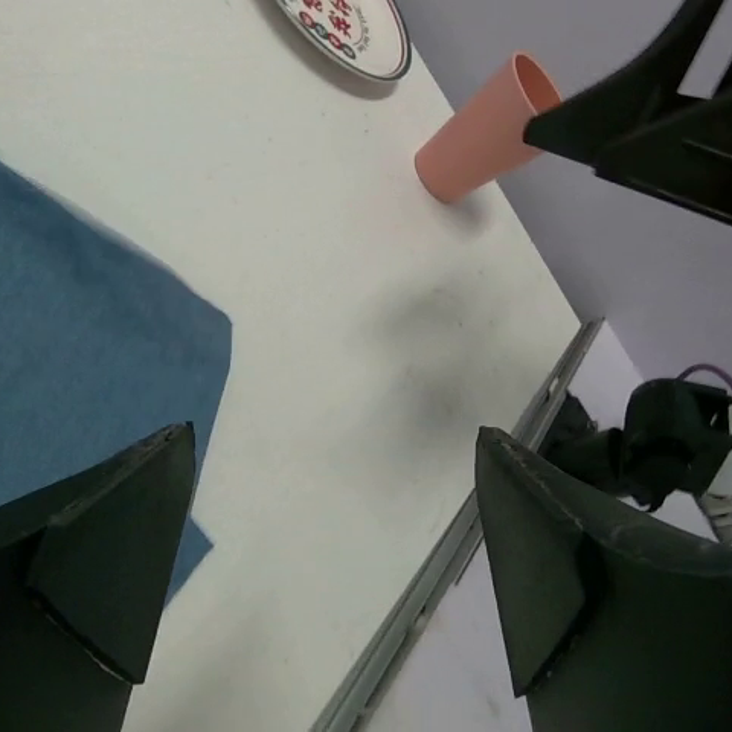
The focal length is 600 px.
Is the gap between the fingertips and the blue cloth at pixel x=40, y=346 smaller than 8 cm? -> No
